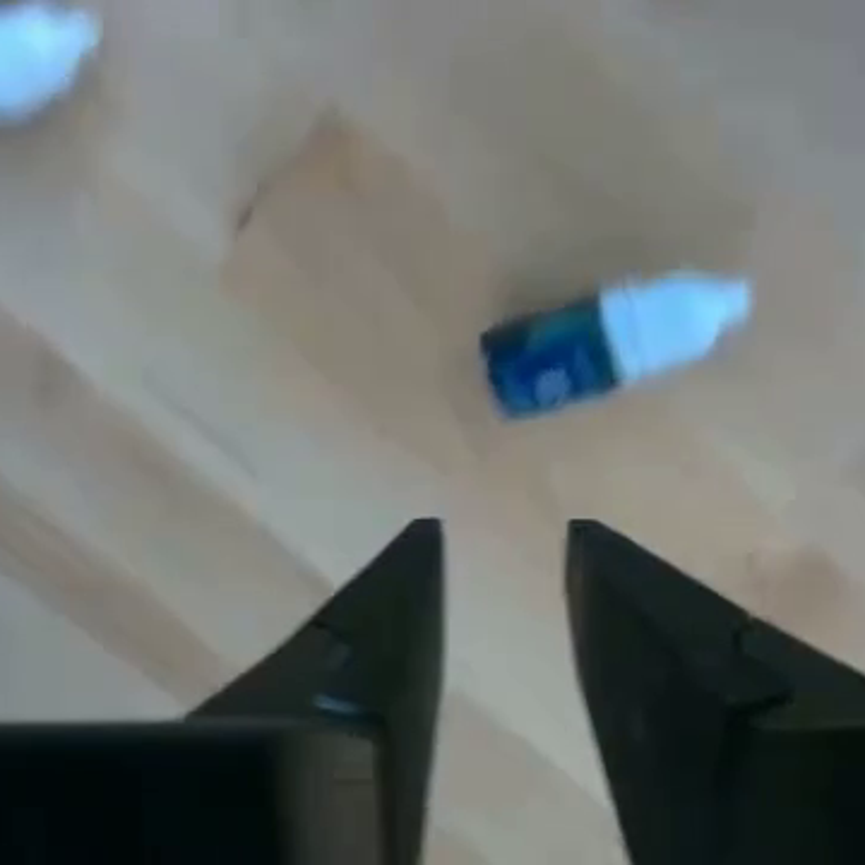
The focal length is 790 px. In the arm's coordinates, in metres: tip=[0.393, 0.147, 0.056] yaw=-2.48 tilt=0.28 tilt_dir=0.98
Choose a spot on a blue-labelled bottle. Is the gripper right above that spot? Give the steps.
Blue-labelled bottle: at (575, 352)
Where the gripper would land: (574, 398)
Gap right in the picture ≈ 0.000 m
Gap up in the picture ≈ 0.015 m
Picture right, in the arm's axes = (cos(yaw), sin(yaw)) = (cos(-2.48), sin(-2.48)) = (-0.789, -0.614)
Picture up, in the arm's axes = (-sin(yaw), cos(yaw)) = (0.614, -0.789)
Move = gap right × picture right + gap up × picture up = 0.000 × (-0.789, -0.614) + 0.015 × (0.614, -0.789) = (0.009, -0.012) m
Target = tip + move = (0.393, 0.147) + (0.009, -0.012) = (0.402, 0.135) m
Distance to move = √(0.009² + (-0.012)²) = 0.015 m
Lined up (within 0.02 m)? 0.015 < 0.02, so yes
